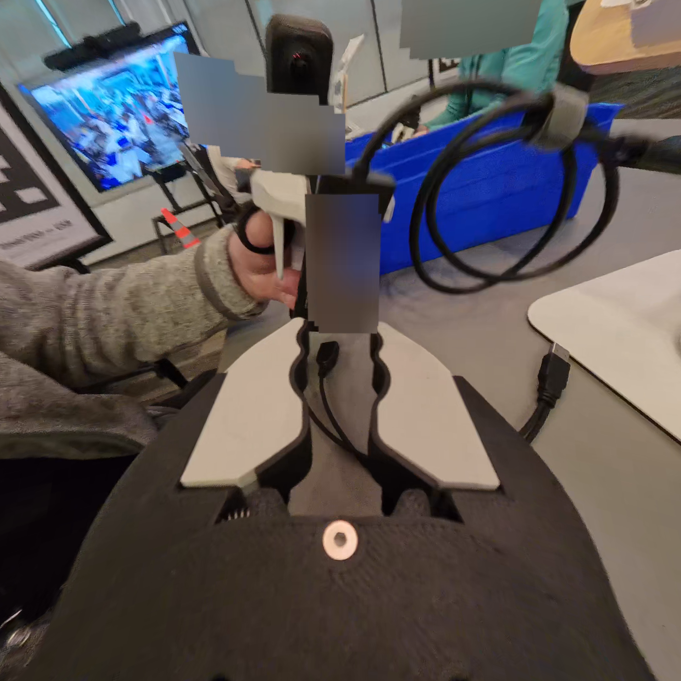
**Who's farther from the camera here, the dangling plug at [326, 353] or the spot at pixel [254, 45]?**
The spot at pixel [254, 45].

**Compare the depth of the spot at pixel [25, 339] and the spot at pixel [394, 347]. Which is farther?**
The spot at pixel [25, 339].

**Distance from camera to the spot at pixel [211, 11] minus distance to the spot at pixel [299, 463]: what is it? A rough figure will do.**
About 3410 millimetres.

**How far does the spot at pixel [611, 311] lie from the point of view of this shot? A rough figure will do.**
About 218 millimetres.

